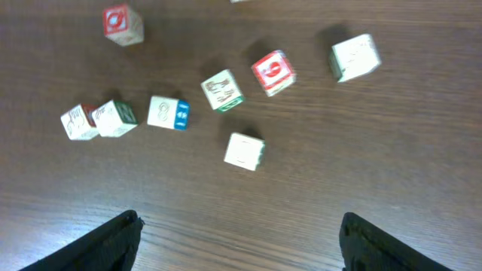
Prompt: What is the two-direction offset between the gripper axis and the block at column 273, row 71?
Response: right by 3.2 cm, then up by 3.0 cm

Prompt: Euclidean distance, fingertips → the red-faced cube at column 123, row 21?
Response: 26.8 cm

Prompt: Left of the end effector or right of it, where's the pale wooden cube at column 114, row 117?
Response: left

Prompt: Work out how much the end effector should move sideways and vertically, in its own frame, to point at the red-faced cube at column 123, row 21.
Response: left by 12.9 cm, then up by 7.4 cm

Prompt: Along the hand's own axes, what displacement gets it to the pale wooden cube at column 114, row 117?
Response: left by 13.6 cm, then down by 2.2 cm, then forward by 17.6 cm

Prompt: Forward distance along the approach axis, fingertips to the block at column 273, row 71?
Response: 16.5 cm

